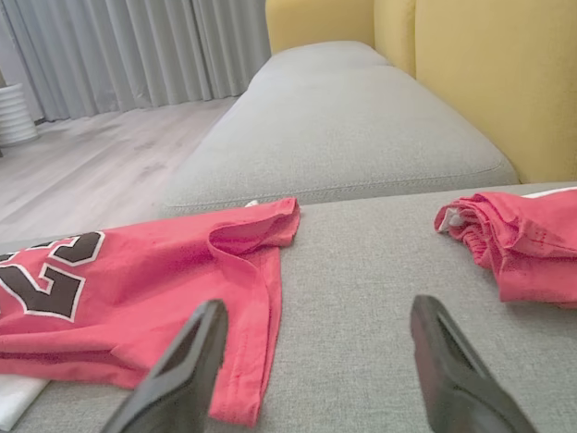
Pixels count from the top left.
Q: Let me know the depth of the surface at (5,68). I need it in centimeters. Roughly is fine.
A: 364
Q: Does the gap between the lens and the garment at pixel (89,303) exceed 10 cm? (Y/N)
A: Y.
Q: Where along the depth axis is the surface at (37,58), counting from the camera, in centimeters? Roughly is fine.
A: 388
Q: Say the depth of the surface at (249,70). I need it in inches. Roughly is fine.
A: 149
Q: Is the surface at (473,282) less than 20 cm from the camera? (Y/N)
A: N.
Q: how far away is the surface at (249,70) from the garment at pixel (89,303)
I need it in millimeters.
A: 3679
